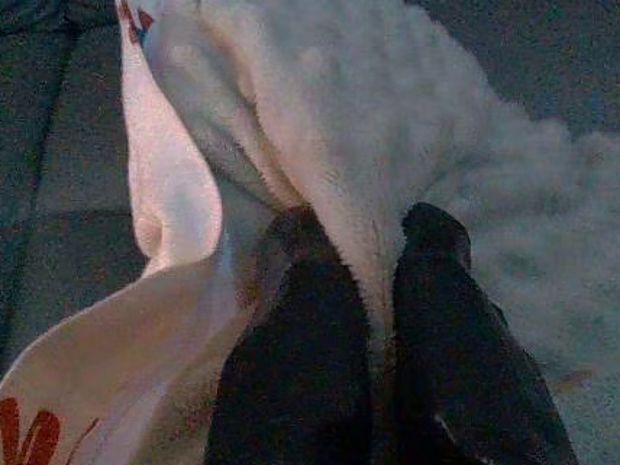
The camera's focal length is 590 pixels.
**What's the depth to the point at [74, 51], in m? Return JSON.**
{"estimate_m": 0.53}

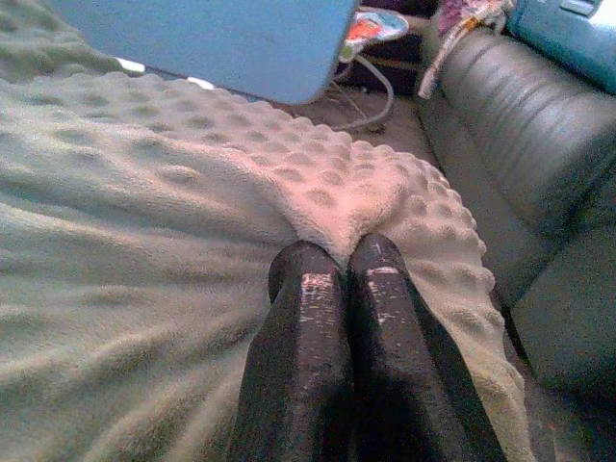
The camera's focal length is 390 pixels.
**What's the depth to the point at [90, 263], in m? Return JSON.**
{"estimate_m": 0.10}

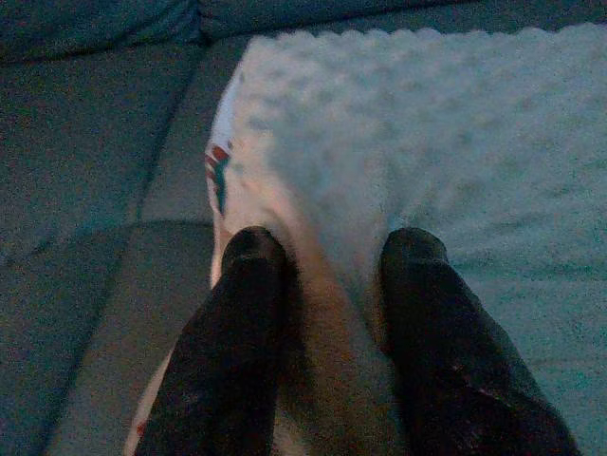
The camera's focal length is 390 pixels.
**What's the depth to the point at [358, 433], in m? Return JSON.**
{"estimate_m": 0.06}

